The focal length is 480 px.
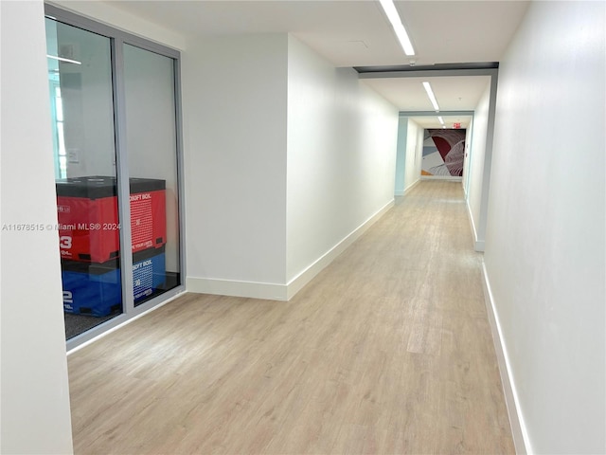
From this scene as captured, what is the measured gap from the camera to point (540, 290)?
2.30m

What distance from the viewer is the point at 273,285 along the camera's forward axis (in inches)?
197

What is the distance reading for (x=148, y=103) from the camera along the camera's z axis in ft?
14.9

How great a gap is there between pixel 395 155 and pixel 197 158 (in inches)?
350

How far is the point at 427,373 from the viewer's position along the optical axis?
345 cm

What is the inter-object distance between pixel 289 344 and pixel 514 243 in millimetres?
1892

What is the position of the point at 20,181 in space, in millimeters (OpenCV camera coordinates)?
(-1062, -173, 1796)

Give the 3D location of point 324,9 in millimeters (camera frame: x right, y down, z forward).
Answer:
(167, -1707, 3738)

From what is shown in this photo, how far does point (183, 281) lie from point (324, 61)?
3074 mm

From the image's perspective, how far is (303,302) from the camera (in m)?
4.97

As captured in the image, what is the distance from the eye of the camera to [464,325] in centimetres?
438

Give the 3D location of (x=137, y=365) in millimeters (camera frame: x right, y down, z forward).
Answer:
(-1211, 1009, 3502)

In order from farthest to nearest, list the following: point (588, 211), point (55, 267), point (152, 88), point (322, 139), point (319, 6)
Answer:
point (322, 139) → point (152, 88) → point (319, 6) → point (55, 267) → point (588, 211)

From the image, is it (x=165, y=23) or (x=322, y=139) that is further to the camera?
(x=322, y=139)

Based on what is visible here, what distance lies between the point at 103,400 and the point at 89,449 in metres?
0.50

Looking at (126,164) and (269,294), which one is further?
(269,294)

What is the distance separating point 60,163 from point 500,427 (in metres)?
3.59

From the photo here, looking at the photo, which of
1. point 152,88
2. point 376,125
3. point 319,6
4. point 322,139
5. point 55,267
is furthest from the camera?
point 376,125

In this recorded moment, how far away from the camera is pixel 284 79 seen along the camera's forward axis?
4.65m

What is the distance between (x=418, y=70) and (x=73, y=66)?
498 cm

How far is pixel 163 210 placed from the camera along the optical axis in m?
4.93

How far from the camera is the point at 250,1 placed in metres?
3.57
